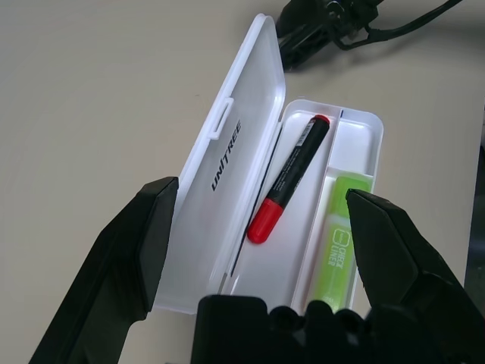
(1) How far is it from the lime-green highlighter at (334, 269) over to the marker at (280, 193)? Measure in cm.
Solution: Approx. 7 centimeters
